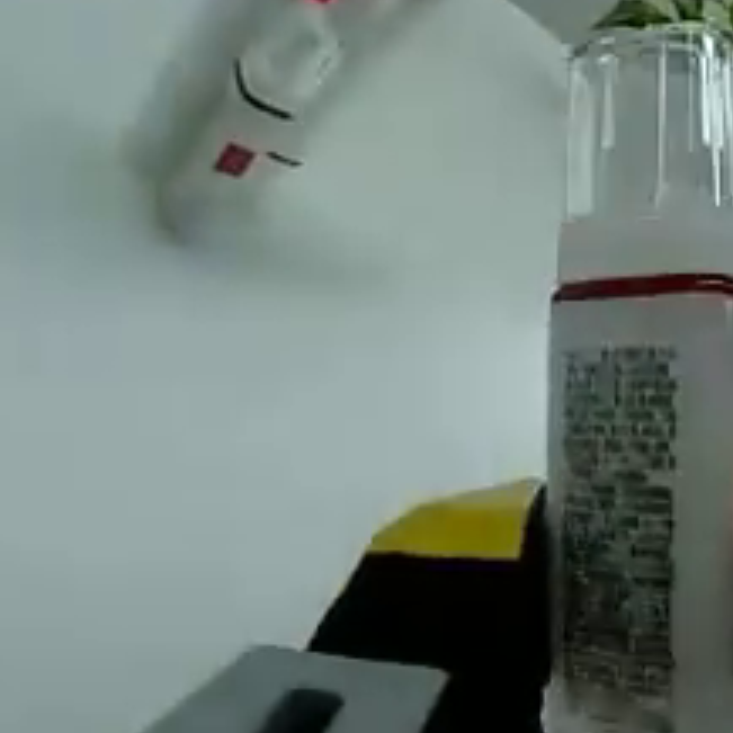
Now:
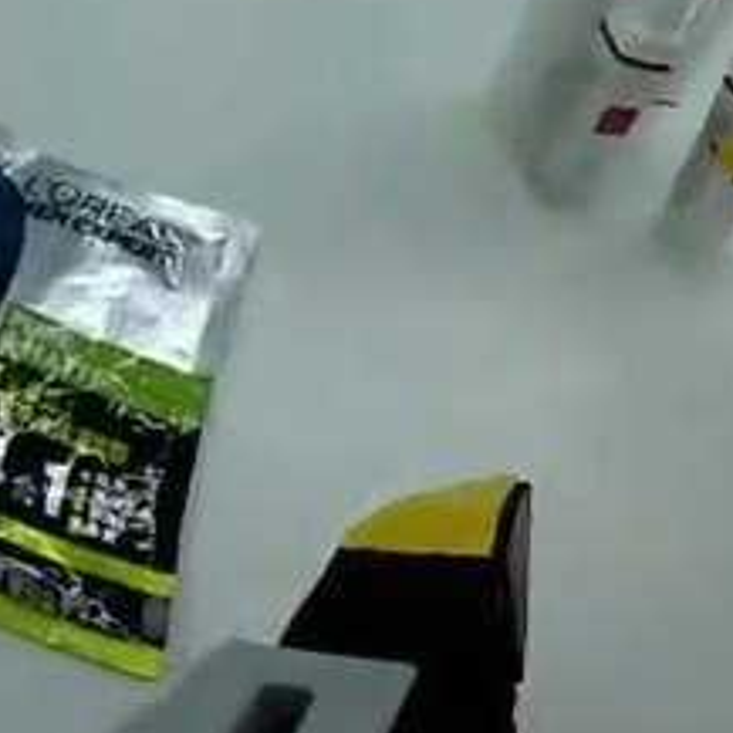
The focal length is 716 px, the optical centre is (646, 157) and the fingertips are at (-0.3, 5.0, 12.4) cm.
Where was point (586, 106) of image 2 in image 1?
[209, 140]
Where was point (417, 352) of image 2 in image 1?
[28, 349]
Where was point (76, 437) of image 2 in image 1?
out of view
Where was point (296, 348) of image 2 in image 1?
out of view
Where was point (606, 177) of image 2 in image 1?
[218, 217]
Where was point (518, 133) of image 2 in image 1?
[149, 160]
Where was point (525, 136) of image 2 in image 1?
[154, 164]
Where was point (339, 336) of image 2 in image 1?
out of view
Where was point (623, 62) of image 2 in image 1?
[248, 102]
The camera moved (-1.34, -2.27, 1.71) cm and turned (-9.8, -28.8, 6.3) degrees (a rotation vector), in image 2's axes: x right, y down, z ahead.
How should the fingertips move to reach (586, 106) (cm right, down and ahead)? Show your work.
Match in image 1: (209, 140)
Lens distortion: too large to triangulate
Estimated depth ≈ 28.1 cm
Right of the camera = (x − centre x) × depth / focal length = (586 − 646) × 28.1 / 716 = -2.4 cm
Down from the camera = (y − centre y) × depth / focal length = (106 − 157) × 28.1 / 716 = -2.0 cm
From the fingertips = (right, down, depth) − fingertips = (-2.4, -2.0, 28.1) − (-0.3, 5.0, 12.4) = (-2.1, -7.0, 15.7) cm
Would the fingertips close on that exact spot? no
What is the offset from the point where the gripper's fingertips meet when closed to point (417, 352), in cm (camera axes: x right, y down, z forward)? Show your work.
Match in image 1: (28, 349)
Lens distortion: too large to triangulate
Estimated depth ≈ 22.8 cm
Right of the camera ≈ -7.8 cm
Down from the camera ≈ 6.6 cm
From the fingertips = (right, down, depth) − fingertips = (-7.8, 6.6, 22.8) − (-0.3, 5.0, 12.4) = (-7.5, 1.6, 10.4) cm
Would the fingertips close on that exact spot? no
